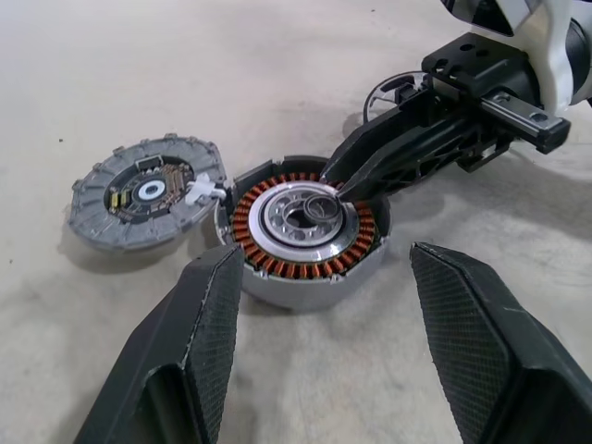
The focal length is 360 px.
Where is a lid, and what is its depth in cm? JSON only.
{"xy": [141, 198], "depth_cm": 21.0}
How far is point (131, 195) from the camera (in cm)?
21.3
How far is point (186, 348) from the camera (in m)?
0.062
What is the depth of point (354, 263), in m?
0.180
